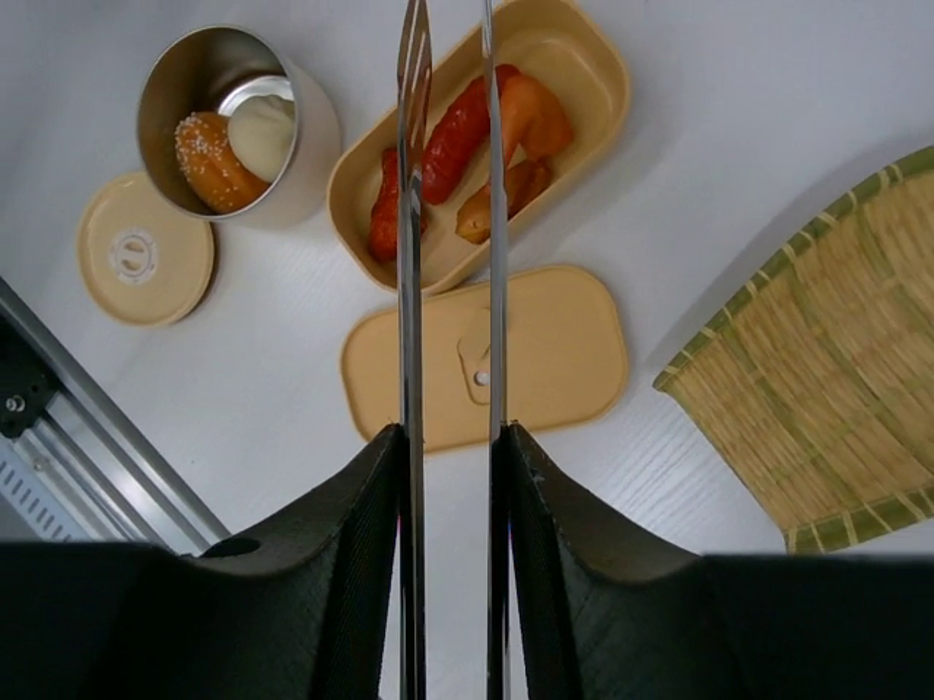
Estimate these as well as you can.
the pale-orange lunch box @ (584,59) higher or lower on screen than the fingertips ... higher
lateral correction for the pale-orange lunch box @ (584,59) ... right
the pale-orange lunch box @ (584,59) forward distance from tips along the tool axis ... 277 millimetres
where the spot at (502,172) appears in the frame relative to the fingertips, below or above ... above
